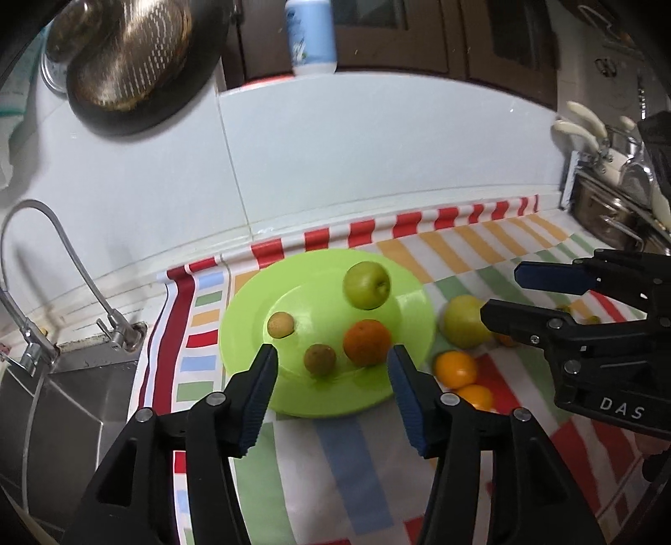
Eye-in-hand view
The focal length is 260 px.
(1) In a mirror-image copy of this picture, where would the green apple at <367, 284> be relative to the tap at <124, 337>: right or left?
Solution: left
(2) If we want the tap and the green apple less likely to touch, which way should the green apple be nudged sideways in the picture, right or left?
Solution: right
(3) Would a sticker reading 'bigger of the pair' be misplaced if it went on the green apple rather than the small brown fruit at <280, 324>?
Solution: no
